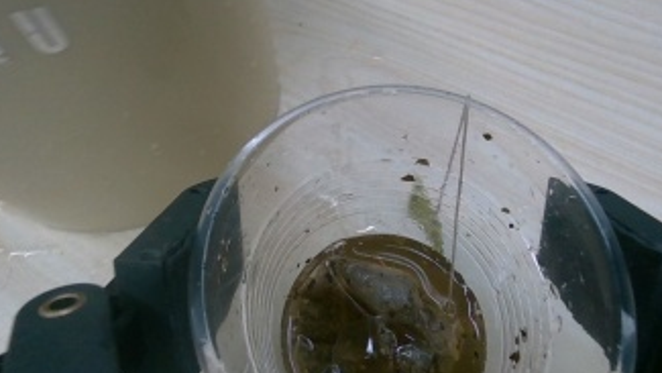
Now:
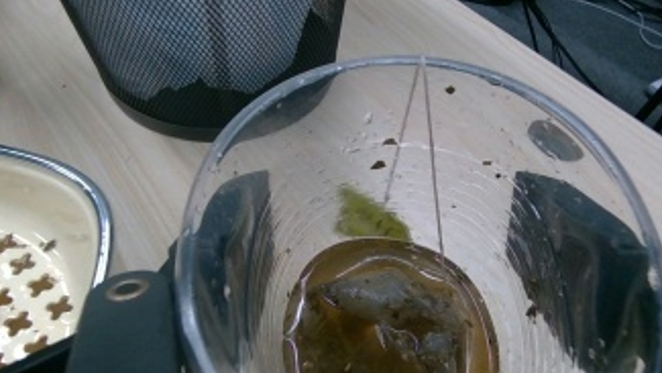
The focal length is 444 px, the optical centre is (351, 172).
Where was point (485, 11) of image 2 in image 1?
out of view
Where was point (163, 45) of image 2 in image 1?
out of view
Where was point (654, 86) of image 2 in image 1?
out of view
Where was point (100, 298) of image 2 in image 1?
on the gripper
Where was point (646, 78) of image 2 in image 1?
out of view
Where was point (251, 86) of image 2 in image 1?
out of view
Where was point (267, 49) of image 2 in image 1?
out of view
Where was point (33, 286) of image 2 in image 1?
out of view
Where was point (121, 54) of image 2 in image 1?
out of view
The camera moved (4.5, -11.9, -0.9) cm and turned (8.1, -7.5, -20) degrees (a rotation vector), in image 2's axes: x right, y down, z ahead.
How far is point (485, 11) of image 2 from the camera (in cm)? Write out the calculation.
Same point in image 1: out of view, so can't triangulate
Estimated depth ≈ 163.4 cm
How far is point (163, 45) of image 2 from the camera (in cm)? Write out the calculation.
Same point in image 1: out of view, so can't triangulate
Estimated depth ≈ 25.5 cm
